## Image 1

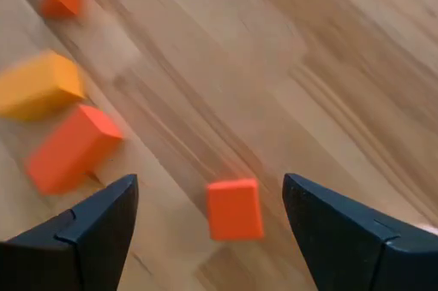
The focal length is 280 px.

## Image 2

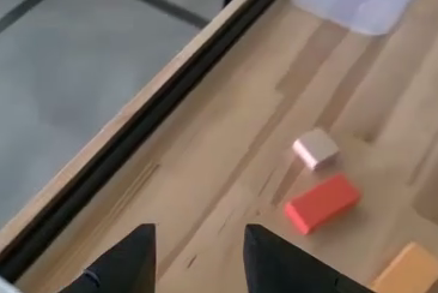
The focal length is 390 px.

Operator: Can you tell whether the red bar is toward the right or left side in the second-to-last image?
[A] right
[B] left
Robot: [B]
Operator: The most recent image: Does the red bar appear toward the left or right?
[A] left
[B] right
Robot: [B]
